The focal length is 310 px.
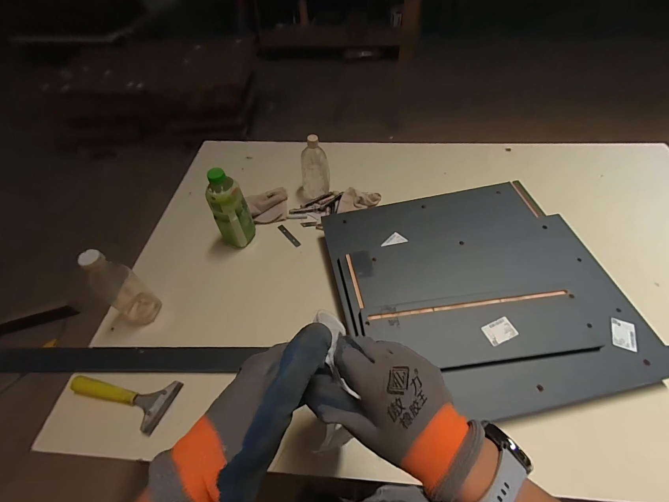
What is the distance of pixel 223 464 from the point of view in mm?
182

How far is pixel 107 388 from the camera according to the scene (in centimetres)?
61.8

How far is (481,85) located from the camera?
2381 millimetres

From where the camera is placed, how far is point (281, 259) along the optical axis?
851 millimetres

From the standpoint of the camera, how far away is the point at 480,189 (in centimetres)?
90.3

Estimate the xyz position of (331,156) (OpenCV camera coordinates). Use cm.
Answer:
(-1.3, -36.6, 121.6)

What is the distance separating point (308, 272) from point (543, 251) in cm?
57.1

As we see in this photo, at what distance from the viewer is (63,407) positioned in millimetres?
637

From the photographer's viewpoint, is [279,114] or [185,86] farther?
[279,114]

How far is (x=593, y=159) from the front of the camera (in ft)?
3.365

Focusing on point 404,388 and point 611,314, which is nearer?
point 404,388

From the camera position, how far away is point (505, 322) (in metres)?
0.633

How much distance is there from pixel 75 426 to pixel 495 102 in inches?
115.52

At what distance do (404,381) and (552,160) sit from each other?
45.71 inches

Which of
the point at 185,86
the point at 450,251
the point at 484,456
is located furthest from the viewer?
the point at 185,86

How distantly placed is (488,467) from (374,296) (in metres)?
0.472

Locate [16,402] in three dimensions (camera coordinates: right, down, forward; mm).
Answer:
(-1369, 653, 1357)

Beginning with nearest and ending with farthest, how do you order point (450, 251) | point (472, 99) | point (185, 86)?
point (450, 251) < point (185, 86) < point (472, 99)

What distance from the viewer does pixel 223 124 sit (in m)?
2.360

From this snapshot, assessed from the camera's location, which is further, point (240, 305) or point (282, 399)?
point (240, 305)

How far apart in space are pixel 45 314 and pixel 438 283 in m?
1.880

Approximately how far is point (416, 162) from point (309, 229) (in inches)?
20.79

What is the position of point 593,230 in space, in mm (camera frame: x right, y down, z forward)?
(815, -64, 991)
